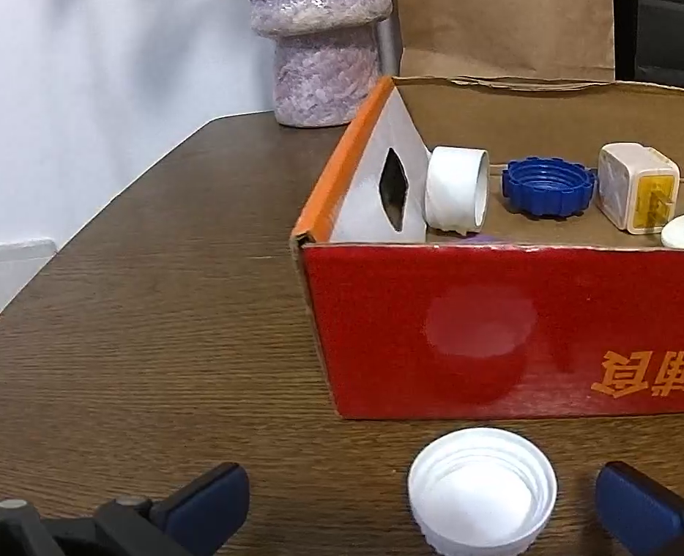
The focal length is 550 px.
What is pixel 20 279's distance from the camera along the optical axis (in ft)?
2.72

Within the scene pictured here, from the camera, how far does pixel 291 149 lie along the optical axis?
0.45 metres

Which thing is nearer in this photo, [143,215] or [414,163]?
[414,163]

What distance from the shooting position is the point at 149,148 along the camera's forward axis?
2.193 feet

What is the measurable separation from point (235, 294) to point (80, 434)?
10.3 cm

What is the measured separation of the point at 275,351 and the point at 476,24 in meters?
0.38

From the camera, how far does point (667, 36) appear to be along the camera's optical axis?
37.7 centimetres

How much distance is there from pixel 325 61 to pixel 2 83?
1.728ft

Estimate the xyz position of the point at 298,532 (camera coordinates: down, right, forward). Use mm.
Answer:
(75, -15, 149)

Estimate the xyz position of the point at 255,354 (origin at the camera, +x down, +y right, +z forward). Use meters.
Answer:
(0.031, -0.037, 0.226)

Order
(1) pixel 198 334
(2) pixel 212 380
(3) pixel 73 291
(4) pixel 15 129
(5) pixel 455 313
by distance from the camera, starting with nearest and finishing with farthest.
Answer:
1. (5) pixel 455 313
2. (2) pixel 212 380
3. (1) pixel 198 334
4. (3) pixel 73 291
5. (4) pixel 15 129

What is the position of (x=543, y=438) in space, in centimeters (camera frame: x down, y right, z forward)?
(5.2, 6.5, 16.4)

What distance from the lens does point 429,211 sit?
0.27m

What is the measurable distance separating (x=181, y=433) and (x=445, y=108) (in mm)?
252

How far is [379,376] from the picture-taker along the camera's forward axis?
0.17 meters

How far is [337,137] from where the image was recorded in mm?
460

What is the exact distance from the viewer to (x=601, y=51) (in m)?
0.43

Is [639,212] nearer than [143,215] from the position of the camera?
Yes

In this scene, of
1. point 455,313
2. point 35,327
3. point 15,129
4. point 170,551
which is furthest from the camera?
point 15,129

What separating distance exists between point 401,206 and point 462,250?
11.8 centimetres

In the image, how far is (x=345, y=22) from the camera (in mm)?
431

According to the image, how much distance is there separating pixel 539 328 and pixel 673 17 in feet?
1.29

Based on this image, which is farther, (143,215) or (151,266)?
(143,215)
